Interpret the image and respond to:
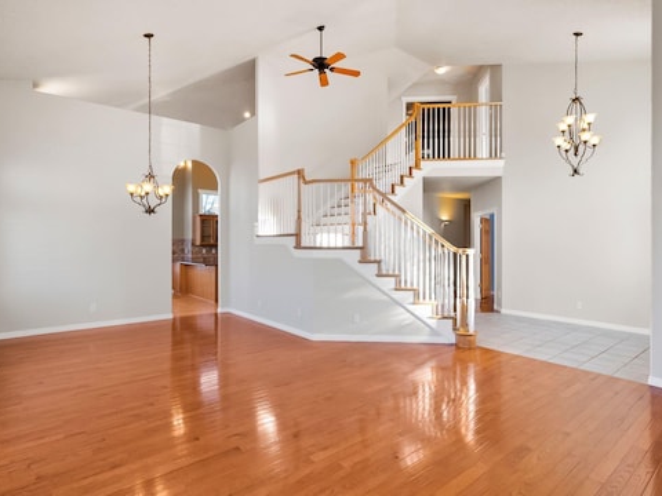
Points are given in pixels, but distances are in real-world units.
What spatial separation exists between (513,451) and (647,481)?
2.39ft

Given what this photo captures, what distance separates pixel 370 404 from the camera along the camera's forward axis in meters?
3.55

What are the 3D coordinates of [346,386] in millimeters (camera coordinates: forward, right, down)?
(3997, 160, 1353)

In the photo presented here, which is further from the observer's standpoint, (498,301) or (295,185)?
(498,301)

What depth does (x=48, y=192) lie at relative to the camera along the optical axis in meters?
6.50

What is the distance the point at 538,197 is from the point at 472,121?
2026mm

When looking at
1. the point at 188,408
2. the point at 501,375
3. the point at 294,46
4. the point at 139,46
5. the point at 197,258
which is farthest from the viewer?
the point at 197,258

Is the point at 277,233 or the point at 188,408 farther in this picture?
the point at 277,233

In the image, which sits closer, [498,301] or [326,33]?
[326,33]

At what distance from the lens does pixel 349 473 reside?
8.16 ft

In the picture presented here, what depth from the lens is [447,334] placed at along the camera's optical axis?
555cm

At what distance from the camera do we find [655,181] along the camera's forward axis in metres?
3.86

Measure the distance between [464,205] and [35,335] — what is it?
1022 cm

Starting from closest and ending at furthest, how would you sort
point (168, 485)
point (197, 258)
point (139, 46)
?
point (168, 485) → point (139, 46) → point (197, 258)

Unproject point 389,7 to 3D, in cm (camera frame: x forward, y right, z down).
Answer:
(629, 91, -371)

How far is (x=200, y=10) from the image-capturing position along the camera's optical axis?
515 centimetres

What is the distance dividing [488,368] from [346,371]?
1.58 metres

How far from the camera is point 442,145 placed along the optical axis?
26.7 ft

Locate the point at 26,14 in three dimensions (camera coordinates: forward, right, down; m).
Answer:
(4.64, -3.34, -2.57)

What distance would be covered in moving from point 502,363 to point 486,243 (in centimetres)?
514

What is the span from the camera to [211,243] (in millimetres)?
11834

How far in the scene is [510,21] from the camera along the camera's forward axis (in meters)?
6.01

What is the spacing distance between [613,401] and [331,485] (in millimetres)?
2733
